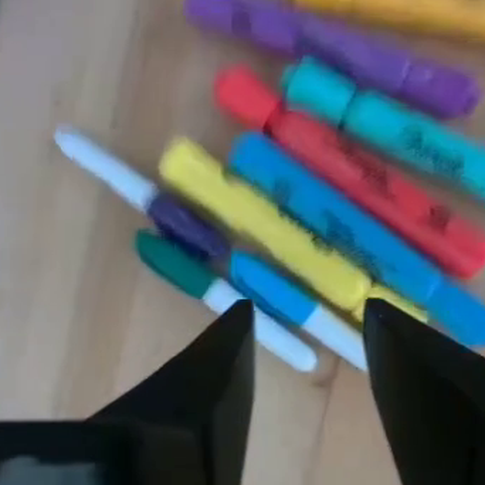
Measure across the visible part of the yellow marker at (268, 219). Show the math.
True size ~ 1.5 cm
Endpoints: (254, 239), (277, 208)
Apparent size = sqrt((277 - 254)**2 + (239 - 208)**2) = 39 px
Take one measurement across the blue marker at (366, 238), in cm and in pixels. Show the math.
True size ~ 1.6 cm
Endpoints: (353, 257), (379, 223)
Apparent size = sqrt((379 - 353)**2 + (257 - 223)**2) = 43 px
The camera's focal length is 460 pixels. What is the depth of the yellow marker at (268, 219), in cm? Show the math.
Distance = focal length * true size / apparent size = 460 * 1.5 / 39 = 17.7 cm
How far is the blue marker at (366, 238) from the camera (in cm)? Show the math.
Distance = focal length * true size / apparent size = 460 * 1.6 / 43 = 17.1 cm
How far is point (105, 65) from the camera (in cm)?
20.4
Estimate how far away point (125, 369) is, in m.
0.198
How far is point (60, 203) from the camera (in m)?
0.204
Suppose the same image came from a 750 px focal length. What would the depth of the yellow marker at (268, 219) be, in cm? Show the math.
Distance = focal length * true size / apparent size = 750 * 1.5 / 39 = 28.8 cm
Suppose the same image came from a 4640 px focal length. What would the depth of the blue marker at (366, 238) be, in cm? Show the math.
Distance = focal length * true size / apparent size = 4640 * 1.6 / 43 = 172.7 cm
